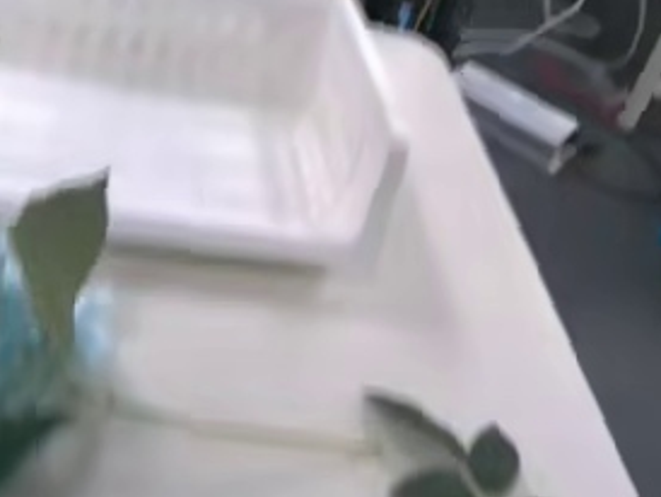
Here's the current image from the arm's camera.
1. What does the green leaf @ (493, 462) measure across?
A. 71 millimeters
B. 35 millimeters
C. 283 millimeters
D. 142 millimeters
B.
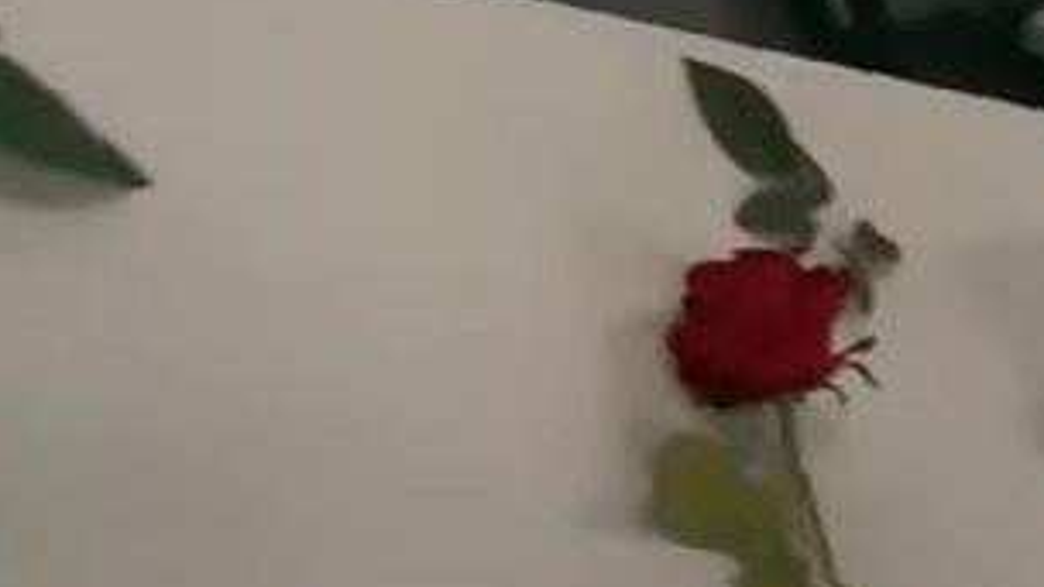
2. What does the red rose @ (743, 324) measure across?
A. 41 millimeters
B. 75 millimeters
B.
